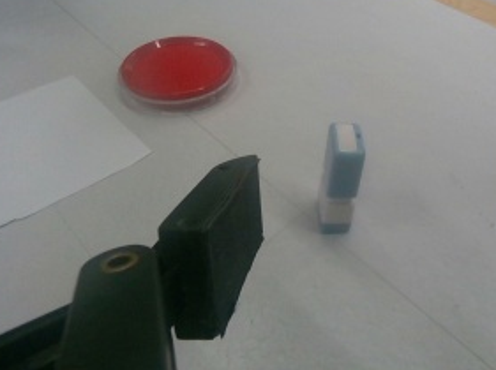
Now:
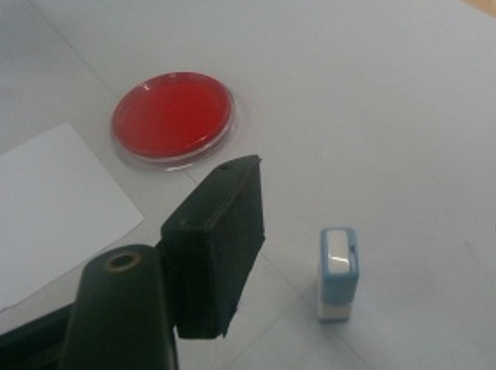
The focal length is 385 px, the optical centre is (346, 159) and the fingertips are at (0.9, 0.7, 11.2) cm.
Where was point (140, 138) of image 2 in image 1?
[146, 85]
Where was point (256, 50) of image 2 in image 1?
[254, 26]
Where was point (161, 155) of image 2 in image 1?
[167, 100]
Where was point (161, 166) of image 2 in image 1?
[167, 110]
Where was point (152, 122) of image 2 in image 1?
[159, 72]
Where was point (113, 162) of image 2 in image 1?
[119, 107]
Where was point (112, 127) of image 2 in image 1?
[119, 75]
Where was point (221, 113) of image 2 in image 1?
[224, 70]
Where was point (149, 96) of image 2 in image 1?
[155, 51]
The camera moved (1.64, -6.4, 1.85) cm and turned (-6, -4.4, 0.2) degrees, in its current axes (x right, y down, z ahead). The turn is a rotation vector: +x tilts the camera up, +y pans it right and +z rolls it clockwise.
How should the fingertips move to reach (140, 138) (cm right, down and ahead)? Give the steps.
Match in image 1: (146, 85)
Lens distortion: small
Corrected for the turn = (146, 85) rotated by (6, 4.4, -0.2) degrees = (177, 46)
Shift in y = 46 - 138 = -92 px
Pixels from centre = 46 - 159 = -113 px
Depth = (focal length * move down - pixels from centre * move ahead) / shift = (385 * (-6.4) - (-113) * 1.85) / (-92) = (-2464 - (-209.05)) / (-92) = -2254.95 / (-92) = 24.5 cm
Right of the camera = (x - centre x) * depth / focal length = (140 - 346) * 24.5 / 385 = -13.1 cm
Down from the camera = (y - centre y) * depth / focal length = (138 - 159) * 24.5 / 385 = -1.3 cm
Offset = (right, down, depth) - fingertips = (-13.1, -1.3, 24.5) - (0.9, 0.7, 11.2) = (-14.0, -2.0, 13.3) cm
If I closed now, would that point be between the fingertips? no
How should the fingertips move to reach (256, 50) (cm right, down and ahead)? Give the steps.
Match in image 1: (254, 26)
Lens distortion: small
Corrected for the turn = (254, 26) rotated by (6, 4.4, -0.2) degrees = (281, -18)
Shift in y = -18 - 50 = -68 px
Pixels from centre = -18 - 159 = -177 px
Depth = (focal length * move down - pixels from centre * move ahead) / shift = (385 * (-6.4) - (-177) * 1.85) / (-68) = (-2464 - (-327.45)) / (-68) = -2136.55 / (-68) = 31.4 cm
Right of the camera = (x - centre x) * depth / focal length = (256 - 346) * 31.4 / 385 = -7.3 cm
Down from the camera = (y - centre y) * depth / focal length = (50 - 159) * 31.4 / 385 = -8.9 cm
Offset = (right, down, depth) - fingertips = (-7.3, -8.9, 31.4) - (0.9, 0.7, 11.2) = (-8.2, -9.6, 20.2) cm
If I closed now, would that point be between the fingertips? no
